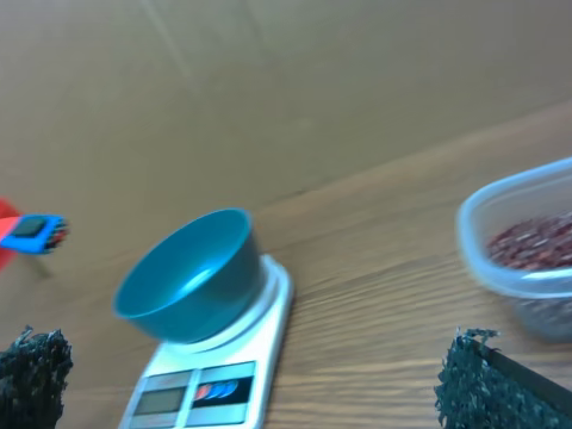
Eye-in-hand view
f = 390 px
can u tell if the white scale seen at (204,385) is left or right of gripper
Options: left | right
left
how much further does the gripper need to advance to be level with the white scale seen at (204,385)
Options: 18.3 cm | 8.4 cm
18.3 cm
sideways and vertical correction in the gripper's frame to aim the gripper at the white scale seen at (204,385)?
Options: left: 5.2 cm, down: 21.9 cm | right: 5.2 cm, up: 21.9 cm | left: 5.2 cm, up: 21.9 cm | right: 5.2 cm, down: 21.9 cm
left: 5.2 cm, down: 21.9 cm
